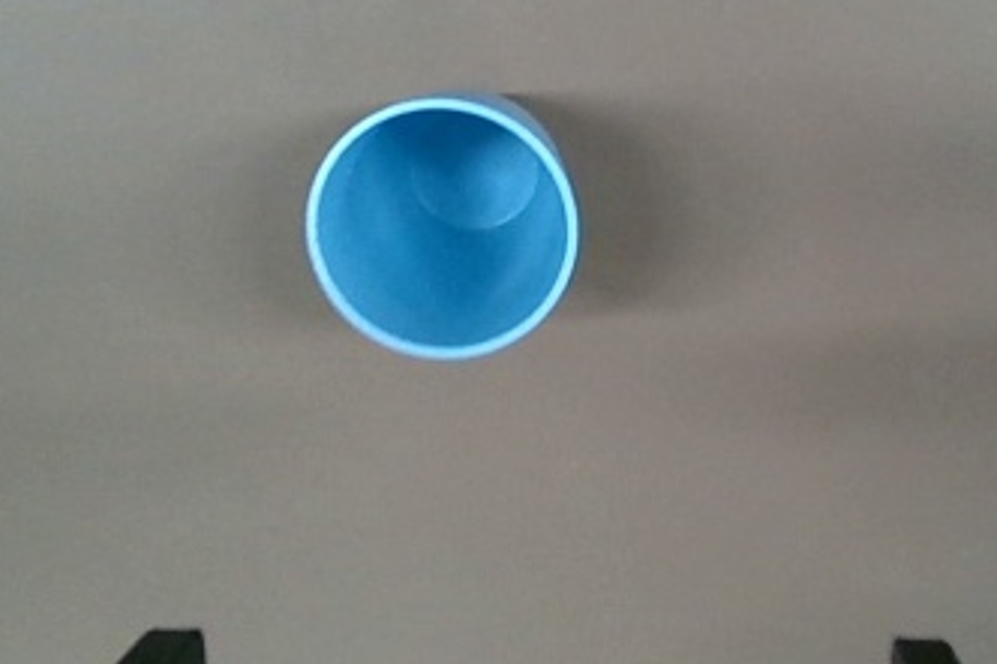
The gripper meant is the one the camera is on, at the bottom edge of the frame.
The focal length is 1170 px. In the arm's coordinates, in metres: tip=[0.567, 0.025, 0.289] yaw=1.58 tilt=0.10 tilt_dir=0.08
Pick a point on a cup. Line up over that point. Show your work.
Cup: at (442, 229)
Spot straight below the gripper: (593, 232)
Error right in the image ≈ -0.057 m
Error up in the image ≈ 0.003 m
Image right, in the arm's axes = (cos(yaw), sin(yaw)) = (cos(1.58), sin(1.58)) = (-0.009, 1.000)
Image up, in the arm's axes = (-sin(yaw), cos(yaw)) = (-1.000, -0.009)
Move = error right × image right + error up × image up = -0.057 × (-0.009, 1.000) + 0.003 × (-1.000, -0.009) = (-0.002, -0.057) m
Target = tip + move = (0.567, 0.025) + (-0.002, -0.057) = (0.565, -0.032) m
Distance to move = √((-0.002)² + (-0.057)²) = 0.057 m
Already lined up (within 0.02 m)? 0.057 ≥ 0.02, so no
